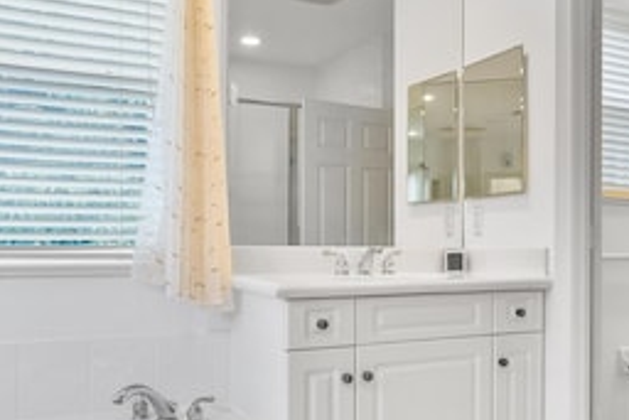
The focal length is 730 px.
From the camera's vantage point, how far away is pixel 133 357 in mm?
2479

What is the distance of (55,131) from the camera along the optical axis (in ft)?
8.18

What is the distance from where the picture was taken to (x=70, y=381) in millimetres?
2396

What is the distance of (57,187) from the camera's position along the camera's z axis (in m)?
2.49

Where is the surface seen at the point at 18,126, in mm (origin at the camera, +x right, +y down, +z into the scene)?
(-894, -257, 2450)

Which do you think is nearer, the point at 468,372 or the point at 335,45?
the point at 468,372

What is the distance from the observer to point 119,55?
8.48 ft

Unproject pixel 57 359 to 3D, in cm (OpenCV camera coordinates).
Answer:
(-76, 46, 239)

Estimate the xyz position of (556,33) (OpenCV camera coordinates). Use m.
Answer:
(0.86, -0.62, 2.49)

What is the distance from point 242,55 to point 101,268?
879mm

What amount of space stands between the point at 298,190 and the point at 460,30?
38.7 inches

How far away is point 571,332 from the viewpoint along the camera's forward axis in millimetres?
2405

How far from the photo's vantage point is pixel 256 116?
2701 millimetres

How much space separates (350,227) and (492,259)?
0.56 m

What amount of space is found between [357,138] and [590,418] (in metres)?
1.37

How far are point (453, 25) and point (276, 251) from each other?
1.20 meters

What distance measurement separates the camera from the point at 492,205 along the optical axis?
2.82 m

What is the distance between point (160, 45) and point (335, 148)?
73 centimetres

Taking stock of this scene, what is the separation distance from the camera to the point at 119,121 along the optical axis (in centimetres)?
257

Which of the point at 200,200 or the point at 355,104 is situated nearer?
the point at 200,200

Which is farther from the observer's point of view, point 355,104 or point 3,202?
point 355,104
